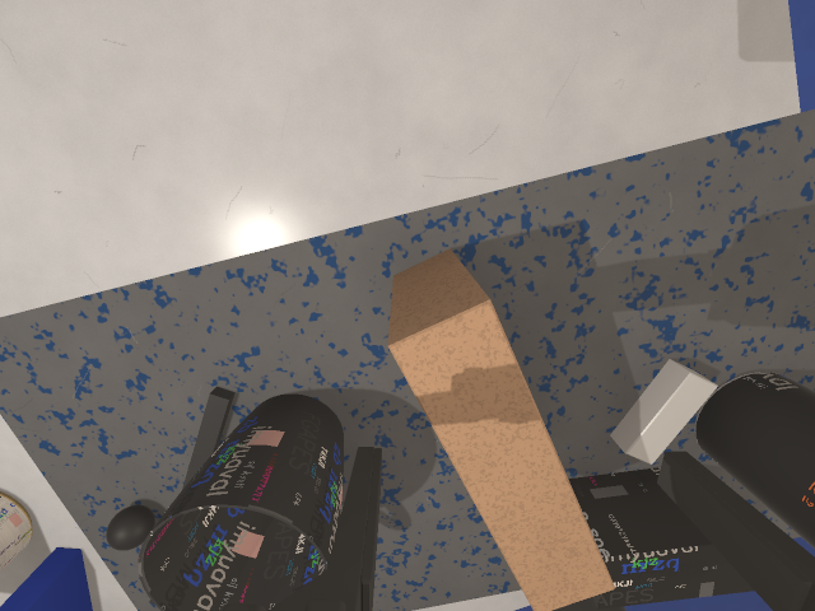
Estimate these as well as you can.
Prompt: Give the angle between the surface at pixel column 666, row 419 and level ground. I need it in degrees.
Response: 0

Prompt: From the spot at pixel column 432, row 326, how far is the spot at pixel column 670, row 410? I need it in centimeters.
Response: 20.5

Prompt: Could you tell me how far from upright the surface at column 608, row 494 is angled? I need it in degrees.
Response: 0

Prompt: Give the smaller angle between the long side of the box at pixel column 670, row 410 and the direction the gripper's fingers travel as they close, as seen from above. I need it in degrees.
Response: 66

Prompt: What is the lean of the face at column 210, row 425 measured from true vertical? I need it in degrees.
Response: 90

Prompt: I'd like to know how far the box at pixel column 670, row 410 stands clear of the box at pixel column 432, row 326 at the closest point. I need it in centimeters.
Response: 5.4

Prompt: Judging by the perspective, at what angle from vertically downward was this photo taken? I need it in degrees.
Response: 18

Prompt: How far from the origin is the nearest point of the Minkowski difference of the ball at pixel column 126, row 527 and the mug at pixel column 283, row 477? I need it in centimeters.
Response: 8.6

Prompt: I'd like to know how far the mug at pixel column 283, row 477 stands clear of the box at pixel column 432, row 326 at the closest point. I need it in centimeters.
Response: 7.2

